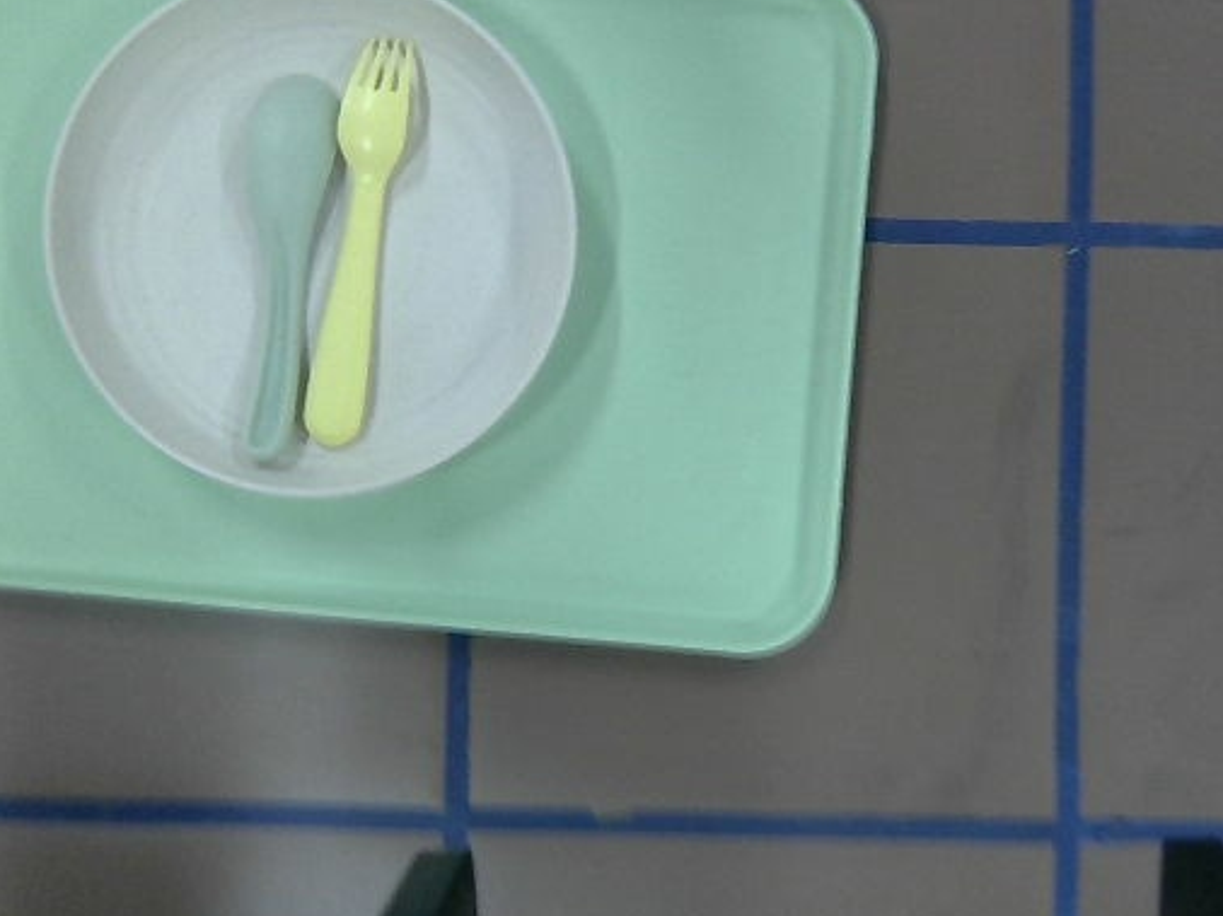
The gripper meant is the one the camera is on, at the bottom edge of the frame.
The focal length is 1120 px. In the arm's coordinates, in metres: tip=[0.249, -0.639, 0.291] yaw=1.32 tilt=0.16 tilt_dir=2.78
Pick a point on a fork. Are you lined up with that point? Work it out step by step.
Fork: pixel (375, 102)
Going straight down, the gripper lands at: (754, 655)
Offset right in the image ≈ -0.142 m
Offset up in the image ≈ 0.216 m
Image right, in the arm's axes = (cos(yaw), sin(yaw)) = (cos(1.32), sin(1.32)) = (0.248, 0.969)
Image up, in the arm's axes = (-sin(yaw), cos(yaw)) = (-0.969, 0.248)
Move = offset right * image right + offset up * image up = -0.142 * (0.248, 0.969) + 0.216 * (-0.969, 0.248) = (-0.245, -0.084) m
Target = tip + move = (0.249, -0.639) + (-0.245, -0.084) = (0.004, -0.723) m
Distance to move = sqrt((-0.245)^2 + (-0.084)^2) = 0.259 m
Lined up (within 0.02 m)? 0.259 >= 0.02, so no
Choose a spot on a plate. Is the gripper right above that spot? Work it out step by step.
Plate: pixel (151, 240)
Going straight down, the gripper lands at: (754, 655)
Offset right in the image ≈ -0.234 m
Offset up in the image ≈ 0.168 m
Image right, in the arm's axes = (cos(yaw), sin(yaw)) = (cos(1.32), sin(1.32)) = (0.248, 0.969)
Image up, in the arm's axes = (-sin(yaw), cos(yaw)) = (-0.969, 0.248)
Move = offset right * image right + offset up * image up = -0.234 * (0.248, 0.969) + 0.168 * (-0.969, 0.248) = (-0.221, -0.185) m
Target = tip + move = (0.249, -0.639) + (-0.221, -0.185) = (0.028, -0.824) m
Distance to move = sqrt((-0.221)^2 + (-0.185)^2) = 0.288 m
Lined up (within 0.02 m)? 0.288 >= 0.02, so no
